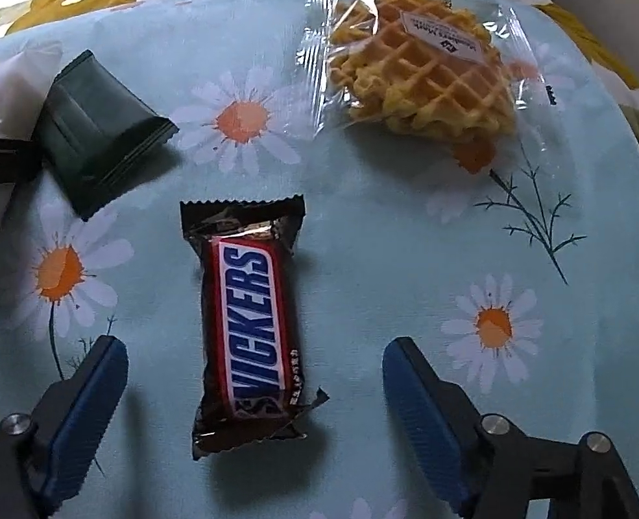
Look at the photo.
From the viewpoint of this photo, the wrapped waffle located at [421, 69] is 13.2 centimetres away.
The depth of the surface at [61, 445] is 6.1 centimetres.
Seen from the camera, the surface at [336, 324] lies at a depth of 12.5 centimetres.
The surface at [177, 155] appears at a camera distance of 14.4 centimetres.
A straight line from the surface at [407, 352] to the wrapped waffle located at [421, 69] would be 9.9 centimetres long.
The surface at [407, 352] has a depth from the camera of 10.5 centimetres.
